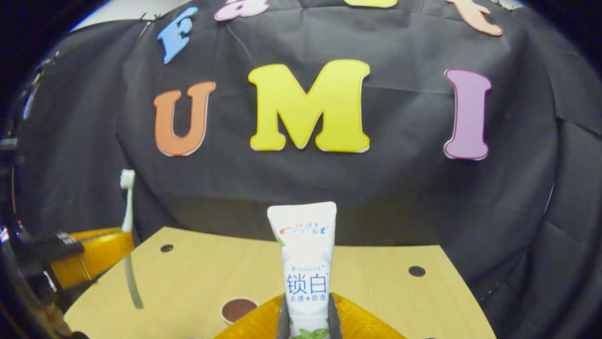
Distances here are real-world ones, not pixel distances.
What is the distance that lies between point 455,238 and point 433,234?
3.75 inches

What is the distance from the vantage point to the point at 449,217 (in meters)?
0.56

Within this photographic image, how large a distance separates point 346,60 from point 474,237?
789mm

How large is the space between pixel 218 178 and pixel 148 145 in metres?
0.42

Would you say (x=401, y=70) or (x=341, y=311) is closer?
(x=341, y=311)

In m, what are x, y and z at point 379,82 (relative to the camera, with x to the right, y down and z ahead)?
(0.216, -0.290, 0.543)

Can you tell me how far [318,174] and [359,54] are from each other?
44.3 cm

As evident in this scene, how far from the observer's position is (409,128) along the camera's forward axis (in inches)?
21.21

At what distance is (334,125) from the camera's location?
1.981 ft

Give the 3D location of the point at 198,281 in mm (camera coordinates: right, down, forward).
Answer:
(-291, 333, 462)

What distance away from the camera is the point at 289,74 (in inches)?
23.96

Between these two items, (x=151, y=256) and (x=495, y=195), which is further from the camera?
(x=151, y=256)

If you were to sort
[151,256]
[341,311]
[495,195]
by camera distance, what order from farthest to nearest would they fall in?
[151,256], [495,195], [341,311]

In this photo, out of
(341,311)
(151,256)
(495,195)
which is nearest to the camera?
(341,311)

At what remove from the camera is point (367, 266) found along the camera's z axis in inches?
21.49

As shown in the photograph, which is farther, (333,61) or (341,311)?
(333,61)

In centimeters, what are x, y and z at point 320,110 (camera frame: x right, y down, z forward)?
(5.4, -19.8, 60.7)

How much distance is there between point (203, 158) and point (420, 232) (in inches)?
31.93

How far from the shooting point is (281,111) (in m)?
0.64

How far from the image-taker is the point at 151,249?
0.60 meters

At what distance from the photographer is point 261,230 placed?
70.9 centimetres

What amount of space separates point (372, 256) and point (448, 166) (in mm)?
394

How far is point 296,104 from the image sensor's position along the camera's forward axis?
0.62 metres
